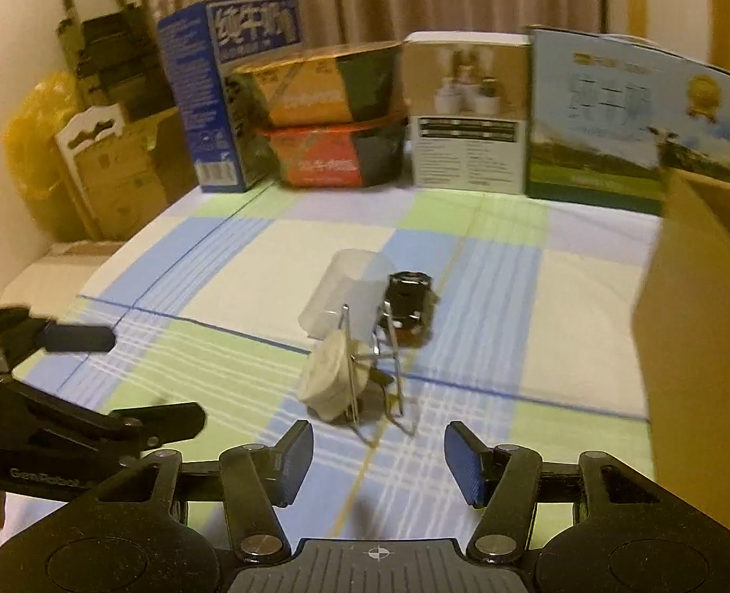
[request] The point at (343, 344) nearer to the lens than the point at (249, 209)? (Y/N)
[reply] Y
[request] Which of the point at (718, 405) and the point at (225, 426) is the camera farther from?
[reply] the point at (225, 426)
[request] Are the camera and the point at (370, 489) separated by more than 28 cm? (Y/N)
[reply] N
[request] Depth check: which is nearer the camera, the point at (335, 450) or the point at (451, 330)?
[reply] the point at (335, 450)
